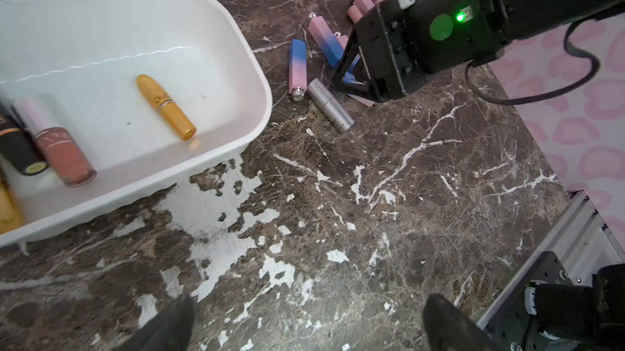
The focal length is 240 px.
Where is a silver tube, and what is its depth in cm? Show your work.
Position in the image: (340, 118)
Edge pixels: (310, 82), (349, 128)
Apparent size = √((349 − 310)² + (128 − 82)²) = 60 px
Real size ≈ 7.5 cm
Depth = focal length × real size / apparent size = 240 × 7.5 / 60 = 30.0 cm
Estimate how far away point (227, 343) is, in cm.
21.5
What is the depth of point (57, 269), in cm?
19.1
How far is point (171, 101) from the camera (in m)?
0.242
